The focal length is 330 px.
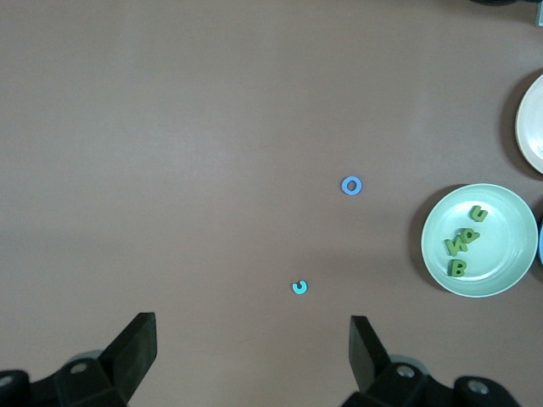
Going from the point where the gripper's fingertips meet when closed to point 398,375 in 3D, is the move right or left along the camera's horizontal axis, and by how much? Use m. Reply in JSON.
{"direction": "right", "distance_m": 0.050}

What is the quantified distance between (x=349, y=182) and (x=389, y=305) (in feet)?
0.78

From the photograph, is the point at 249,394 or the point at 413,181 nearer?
the point at 413,181

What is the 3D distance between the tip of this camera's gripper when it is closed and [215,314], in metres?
0.47

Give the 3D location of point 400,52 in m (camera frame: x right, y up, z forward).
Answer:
(0.215, 0.265, 0.559)

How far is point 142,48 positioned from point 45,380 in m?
0.58

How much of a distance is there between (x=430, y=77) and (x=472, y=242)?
29.9cm

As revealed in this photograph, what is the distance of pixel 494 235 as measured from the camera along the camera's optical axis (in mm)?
578

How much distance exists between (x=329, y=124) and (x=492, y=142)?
0.29 meters

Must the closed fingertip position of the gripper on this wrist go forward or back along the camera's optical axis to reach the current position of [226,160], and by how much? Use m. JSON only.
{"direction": "forward", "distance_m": 0.415}

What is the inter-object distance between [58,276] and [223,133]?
405 millimetres

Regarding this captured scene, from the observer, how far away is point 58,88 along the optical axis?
1.880ft

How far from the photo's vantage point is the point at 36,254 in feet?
1.97

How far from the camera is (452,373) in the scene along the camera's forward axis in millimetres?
607

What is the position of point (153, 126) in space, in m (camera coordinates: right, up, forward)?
(-0.211, 0.141, 0.576)

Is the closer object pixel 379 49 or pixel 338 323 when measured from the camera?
pixel 379 49

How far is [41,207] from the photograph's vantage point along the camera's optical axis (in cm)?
59.2

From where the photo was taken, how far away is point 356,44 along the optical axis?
0.56 meters

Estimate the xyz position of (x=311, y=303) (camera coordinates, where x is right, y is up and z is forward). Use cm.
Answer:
(6.9, -17.7, 59.9)

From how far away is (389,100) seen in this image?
0.57 meters

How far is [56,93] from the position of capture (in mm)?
574

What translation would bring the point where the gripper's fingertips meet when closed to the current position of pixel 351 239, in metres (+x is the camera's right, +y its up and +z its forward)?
(0.149, 0.004, 0.423)

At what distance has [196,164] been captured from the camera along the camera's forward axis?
58.1cm

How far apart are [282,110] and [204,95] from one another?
13.8 cm
